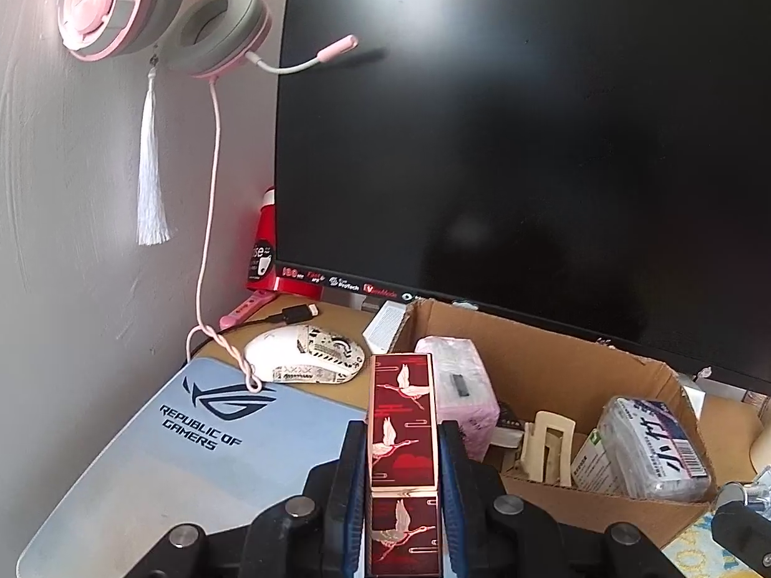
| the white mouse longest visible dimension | 12 cm. |
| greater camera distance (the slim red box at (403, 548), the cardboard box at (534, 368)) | The cardboard box. |
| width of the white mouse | 5 cm. |
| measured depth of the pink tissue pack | 20 cm. |
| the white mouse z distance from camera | 34 cm. |
